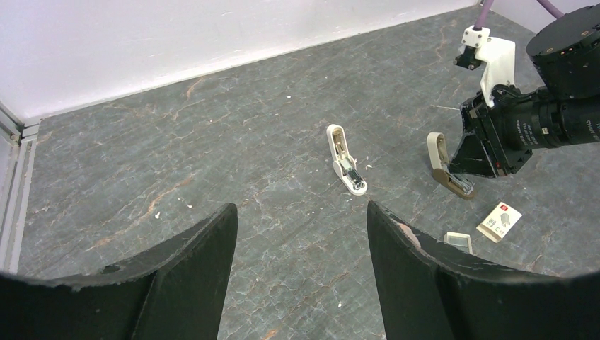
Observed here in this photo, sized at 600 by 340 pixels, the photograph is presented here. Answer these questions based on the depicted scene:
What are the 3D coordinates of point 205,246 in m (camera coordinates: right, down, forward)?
(-0.033, 0.025, 0.101)

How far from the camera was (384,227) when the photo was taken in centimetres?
11.6

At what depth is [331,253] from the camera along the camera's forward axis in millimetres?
405

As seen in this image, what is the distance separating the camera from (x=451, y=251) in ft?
0.287

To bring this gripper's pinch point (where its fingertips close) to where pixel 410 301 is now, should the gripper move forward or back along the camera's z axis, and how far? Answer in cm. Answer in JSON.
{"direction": "back", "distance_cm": 6.0}

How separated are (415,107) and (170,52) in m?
0.510

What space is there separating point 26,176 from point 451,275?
26.12 inches

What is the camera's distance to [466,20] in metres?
0.784

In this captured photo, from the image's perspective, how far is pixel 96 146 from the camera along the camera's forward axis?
21.24 inches

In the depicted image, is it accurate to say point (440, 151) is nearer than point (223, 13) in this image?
Yes

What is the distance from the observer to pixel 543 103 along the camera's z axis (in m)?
0.301

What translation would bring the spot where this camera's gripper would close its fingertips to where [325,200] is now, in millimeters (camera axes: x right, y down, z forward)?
(33, 25, 308)

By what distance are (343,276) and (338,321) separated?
54 mm

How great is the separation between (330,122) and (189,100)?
28.8 centimetres

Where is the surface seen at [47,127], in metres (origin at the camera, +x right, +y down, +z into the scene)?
(-0.488, -0.082, 0.573)

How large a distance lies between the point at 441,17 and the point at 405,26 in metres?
0.114

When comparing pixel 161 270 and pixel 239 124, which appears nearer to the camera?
pixel 161 270

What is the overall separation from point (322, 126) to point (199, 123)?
0.754 ft

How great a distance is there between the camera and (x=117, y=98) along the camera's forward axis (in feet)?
2.045

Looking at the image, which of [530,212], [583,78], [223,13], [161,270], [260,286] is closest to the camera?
[161,270]

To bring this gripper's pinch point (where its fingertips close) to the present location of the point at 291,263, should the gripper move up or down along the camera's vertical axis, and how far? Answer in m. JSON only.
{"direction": "down", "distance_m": 0.102}

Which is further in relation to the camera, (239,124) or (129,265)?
(239,124)

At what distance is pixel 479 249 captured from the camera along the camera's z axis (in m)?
0.403

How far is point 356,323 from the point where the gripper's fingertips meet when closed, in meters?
0.265

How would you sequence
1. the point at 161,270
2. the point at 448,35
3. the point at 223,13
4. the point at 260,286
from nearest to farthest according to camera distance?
the point at 161,270
the point at 260,286
the point at 223,13
the point at 448,35

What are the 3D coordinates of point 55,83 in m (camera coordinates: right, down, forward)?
(-0.486, -0.170, 0.590)

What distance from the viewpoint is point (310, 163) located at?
0.503 meters
